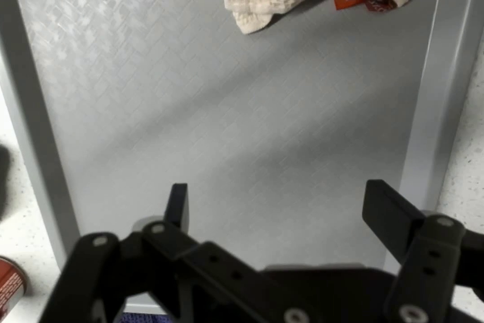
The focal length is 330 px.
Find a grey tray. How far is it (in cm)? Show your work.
Pixel: (230, 112)
Opposite edges: (17, 135), (454, 135)
Apparent size = 454 − 17 = 437 px
Actual size ≈ 30.3 cm
Distance = focal length × actual size ÷ apparent size = 330 × 30.3 ÷ 437 = 22.9 cm
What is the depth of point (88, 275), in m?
0.09
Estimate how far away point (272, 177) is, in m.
0.25
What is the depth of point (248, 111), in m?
0.23
